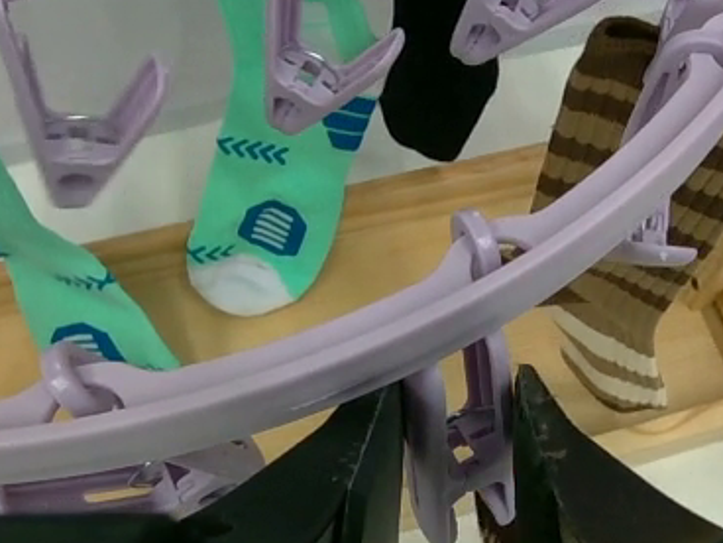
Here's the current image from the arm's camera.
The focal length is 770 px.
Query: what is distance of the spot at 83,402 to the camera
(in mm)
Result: 116 mm
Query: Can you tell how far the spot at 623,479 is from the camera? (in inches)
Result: 3.4 in
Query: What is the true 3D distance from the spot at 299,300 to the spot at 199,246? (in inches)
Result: 3.2 in
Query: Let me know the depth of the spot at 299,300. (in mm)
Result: 568 mm
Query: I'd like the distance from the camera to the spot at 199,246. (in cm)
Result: 53.5 cm
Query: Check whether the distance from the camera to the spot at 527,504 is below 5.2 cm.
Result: no
